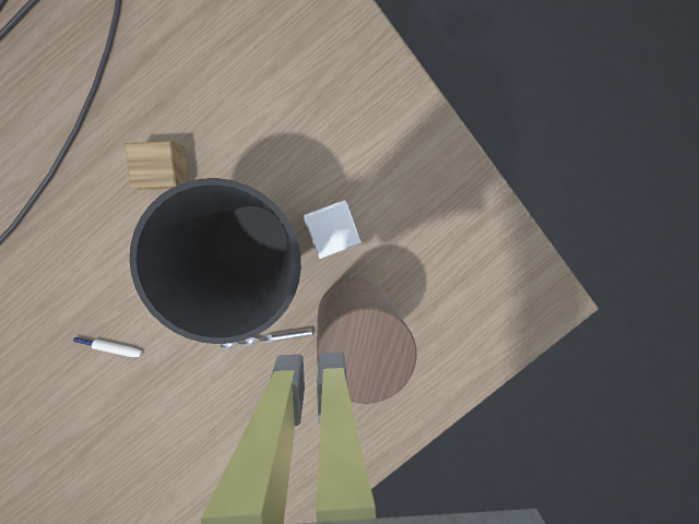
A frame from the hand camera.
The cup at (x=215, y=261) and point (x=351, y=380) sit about 123mm from each other.
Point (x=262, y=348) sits 304mm from the camera.
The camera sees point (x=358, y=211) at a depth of 293mm.
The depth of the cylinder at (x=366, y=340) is 221mm.
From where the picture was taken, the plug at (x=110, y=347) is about 289mm away.
